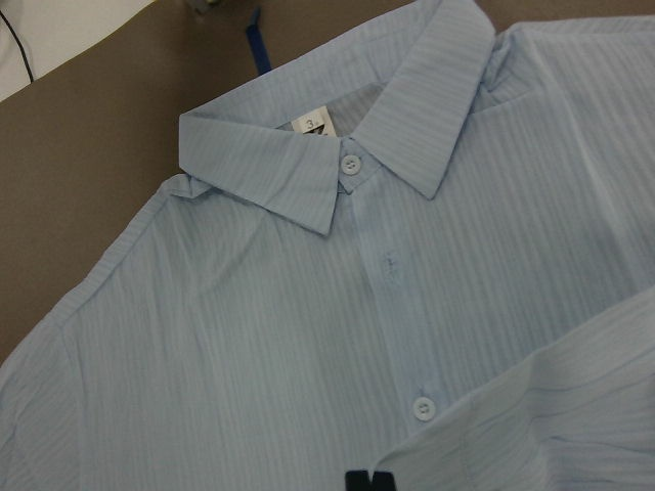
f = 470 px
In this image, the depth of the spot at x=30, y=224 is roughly 381 mm.
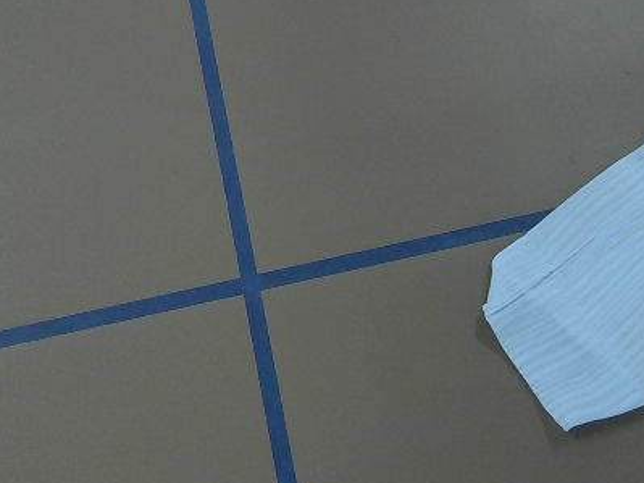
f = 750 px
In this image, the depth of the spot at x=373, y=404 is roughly 419 mm.
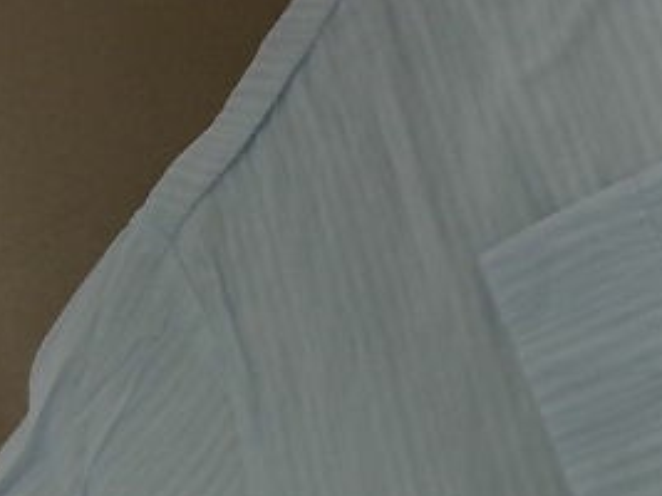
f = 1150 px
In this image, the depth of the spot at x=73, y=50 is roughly 404 mm.
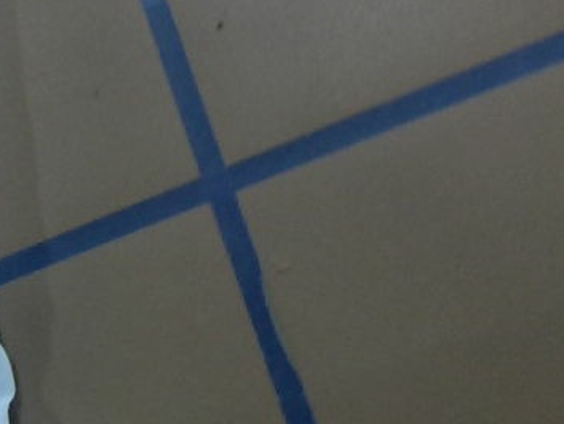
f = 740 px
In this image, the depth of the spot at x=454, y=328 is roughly 247 mm.
